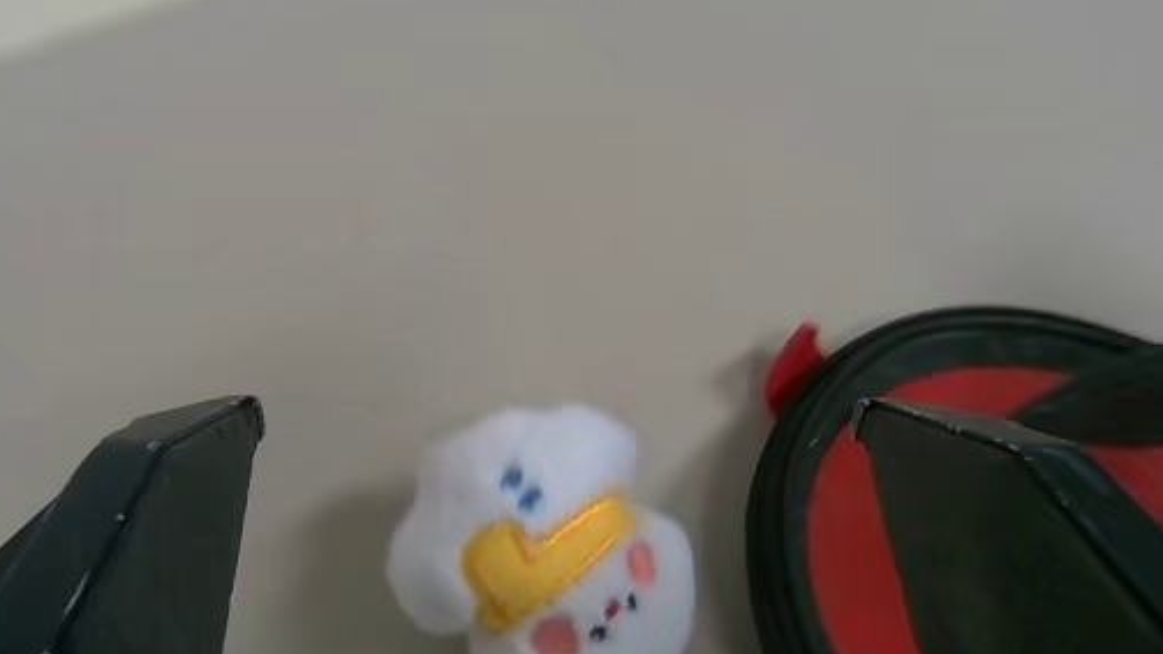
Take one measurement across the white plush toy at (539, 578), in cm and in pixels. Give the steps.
Actual size ≈ 5.1 cm
Opposite edges: (437, 632), (660, 515)
Size in pixels = √((660 − 437)² + (632 − 515)²) = 252 px
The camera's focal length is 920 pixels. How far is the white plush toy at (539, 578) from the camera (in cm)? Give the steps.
Depth = focal length × actual size / size in pixels = 920 × 5.1 / 252 = 18.6 cm
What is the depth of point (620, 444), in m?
0.195
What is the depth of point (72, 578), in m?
0.064
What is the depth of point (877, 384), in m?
0.230
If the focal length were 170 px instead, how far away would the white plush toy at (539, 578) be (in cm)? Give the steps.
Depth = focal length × actual size / size in pixels = 170 × 5.1 / 252 = 3.4 cm
